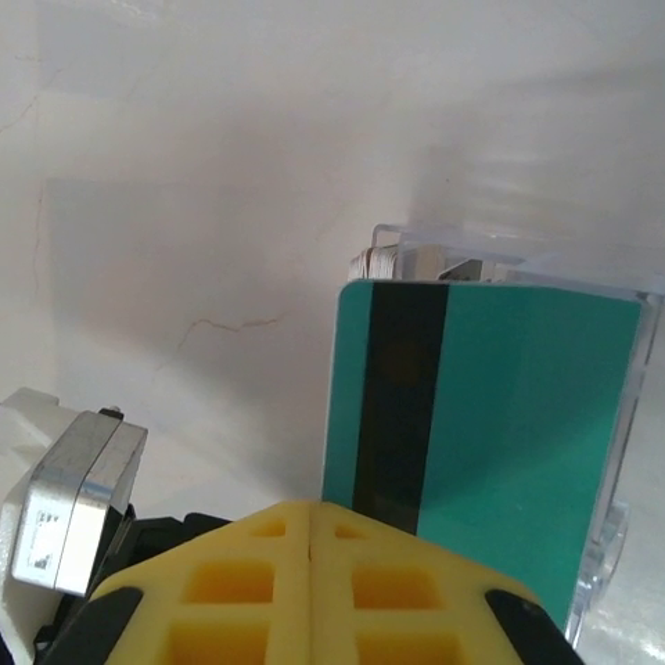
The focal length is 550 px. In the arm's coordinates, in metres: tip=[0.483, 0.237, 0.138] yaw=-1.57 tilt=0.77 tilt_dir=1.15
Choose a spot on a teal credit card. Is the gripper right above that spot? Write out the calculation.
Teal credit card: pixel (475, 401)
Spot straight below the gripper: (549, 388)
Error right in the image ≈ 0.022 m (measured parallel to the ground, though from here the point appears left of the landing spot)
Error up in the image ≈ 0.024 m (measured parallel to the ground, though from here the point appears below the landing spot)
Image right, in the arm's axes = (cos(yaw), sin(yaw)) = (cos(-1.57), sin(-1.57)) = (0.001, -1.000)
Image up, in the arm's axes = (-sin(yaw), cos(yaw)) = (1.000, 0.001)
Move = error right × image right + error up × image up = 0.022 × (0.001, -1.000) + 0.024 × (1.000, 0.001) = (0.024, -0.022) m
Goal = tip + move = (0.483, 0.237) + (0.024, -0.022) = (0.507, 0.215) m
Distance to move = √(0.024² + (-0.022)²) = 0.033 m
Lined up (within 0.02 m)? 0.033 ≥ 0.02, so no
